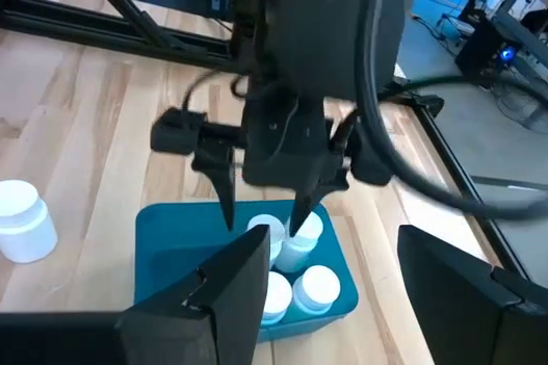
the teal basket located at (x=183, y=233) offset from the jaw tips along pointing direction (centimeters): 20.4
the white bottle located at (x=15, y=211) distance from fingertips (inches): 10.9
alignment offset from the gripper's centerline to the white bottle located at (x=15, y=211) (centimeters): 23.7 left / 5.2 down
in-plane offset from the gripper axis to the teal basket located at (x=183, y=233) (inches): 5.5 left / 4.2 down
